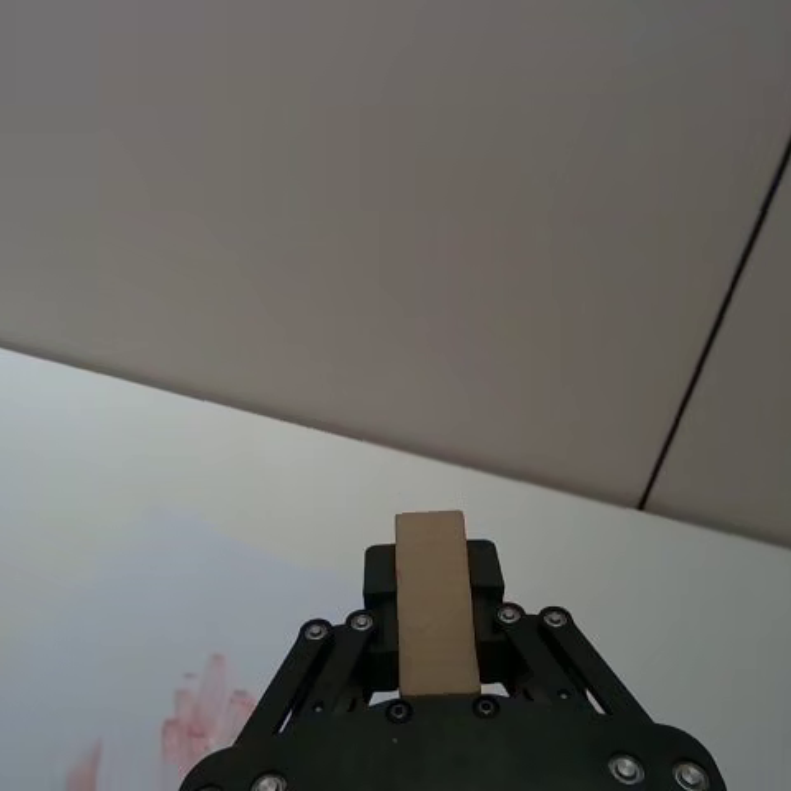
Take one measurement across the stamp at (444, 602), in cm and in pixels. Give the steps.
Physical span ≈ 1.7 cm
Endpoints: (398, 605), (472, 601)
Span in pixels = √((472 − 398)² + (605 − 601)²) = 74 px
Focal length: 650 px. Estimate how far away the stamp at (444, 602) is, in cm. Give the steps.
Distance from the camera = focal length × physical span ÷ span in pixels = 650 × 1.7 ÷ 74 = 14.9 cm
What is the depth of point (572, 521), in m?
0.43
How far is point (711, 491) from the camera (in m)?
0.43
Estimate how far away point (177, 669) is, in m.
0.32
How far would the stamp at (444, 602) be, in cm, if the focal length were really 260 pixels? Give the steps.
Distance from the camera = focal length × physical span ÷ span in pixels = 260 × 1.7 ÷ 74 = 6.0 cm
